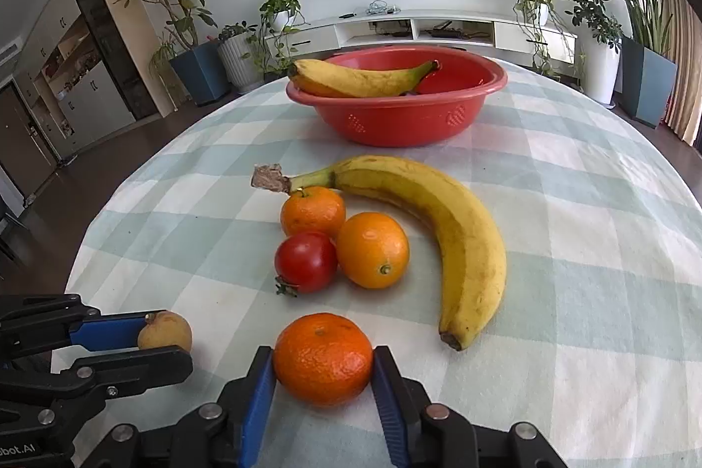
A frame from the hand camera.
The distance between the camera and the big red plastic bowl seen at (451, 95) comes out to 6.0 inches.
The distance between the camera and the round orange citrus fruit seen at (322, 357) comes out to 4.0 inches.
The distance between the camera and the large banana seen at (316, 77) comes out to 7.9 inches.
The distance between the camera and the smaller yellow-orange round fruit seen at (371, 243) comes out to 5.2 inches.
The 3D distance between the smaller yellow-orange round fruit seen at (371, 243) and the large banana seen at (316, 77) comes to 6.3 inches.
